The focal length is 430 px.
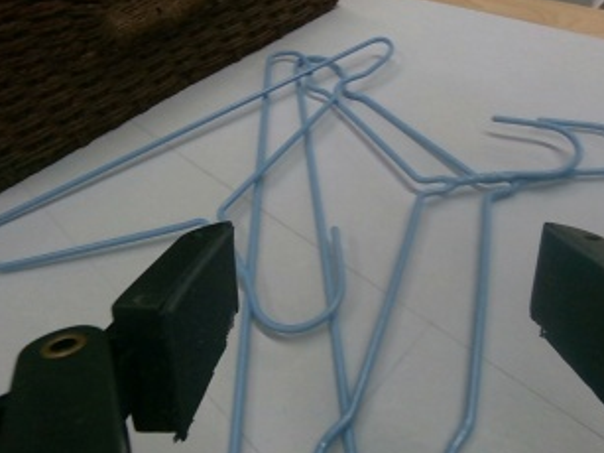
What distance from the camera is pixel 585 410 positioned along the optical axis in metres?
0.158

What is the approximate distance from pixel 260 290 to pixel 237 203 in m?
0.070

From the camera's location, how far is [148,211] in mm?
288

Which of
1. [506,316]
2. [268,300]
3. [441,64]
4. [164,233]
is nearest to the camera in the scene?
[506,316]

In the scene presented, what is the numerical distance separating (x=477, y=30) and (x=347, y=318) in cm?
30.1

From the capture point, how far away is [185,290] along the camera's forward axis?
0.247 ft

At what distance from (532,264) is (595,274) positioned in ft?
0.478

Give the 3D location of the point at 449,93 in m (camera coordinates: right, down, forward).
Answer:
(0.111, -0.100, 0.312)

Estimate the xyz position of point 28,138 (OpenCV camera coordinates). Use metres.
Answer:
(-0.194, -0.063, 0.326)

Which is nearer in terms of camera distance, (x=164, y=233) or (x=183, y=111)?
(x=164, y=233)

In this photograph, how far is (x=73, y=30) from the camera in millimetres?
308

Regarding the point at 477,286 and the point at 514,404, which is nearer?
the point at 514,404

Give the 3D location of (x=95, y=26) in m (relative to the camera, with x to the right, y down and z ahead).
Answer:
(-0.144, -0.140, 0.314)

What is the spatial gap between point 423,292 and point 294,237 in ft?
0.267

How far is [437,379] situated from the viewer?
0.180 metres

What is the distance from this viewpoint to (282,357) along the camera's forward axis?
20.2cm

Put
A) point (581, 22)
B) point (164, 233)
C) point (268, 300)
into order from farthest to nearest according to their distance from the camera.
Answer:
point (581, 22) → point (164, 233) → point (268, 300)

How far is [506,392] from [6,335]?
0.831 ft

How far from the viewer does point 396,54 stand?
1.190ft

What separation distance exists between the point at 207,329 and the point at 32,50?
0.989 feet

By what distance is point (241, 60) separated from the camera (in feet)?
1.321

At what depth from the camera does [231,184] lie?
29.1cm

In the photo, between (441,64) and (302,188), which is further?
(441,64)
